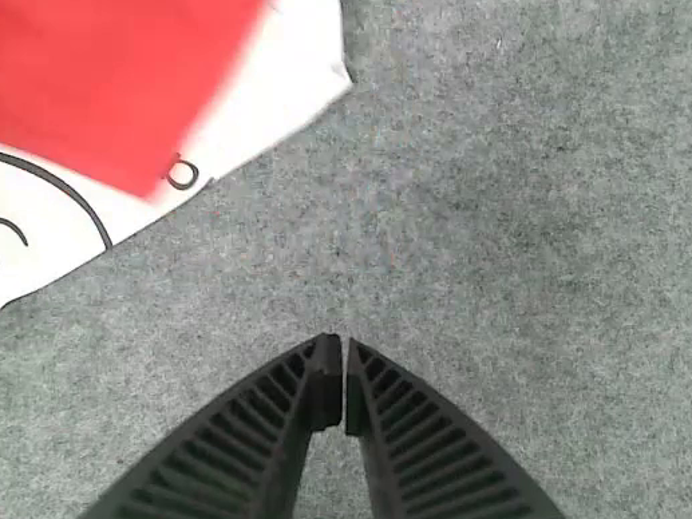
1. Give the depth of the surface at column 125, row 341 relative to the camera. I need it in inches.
9.9 in
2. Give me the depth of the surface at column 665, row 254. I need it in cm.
25.9 cm
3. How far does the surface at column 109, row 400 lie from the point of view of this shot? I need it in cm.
24.8 cm
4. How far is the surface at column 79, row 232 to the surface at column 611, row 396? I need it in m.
0.232 m
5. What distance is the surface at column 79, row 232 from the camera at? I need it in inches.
10.0 in
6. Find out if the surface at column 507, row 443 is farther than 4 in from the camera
yes
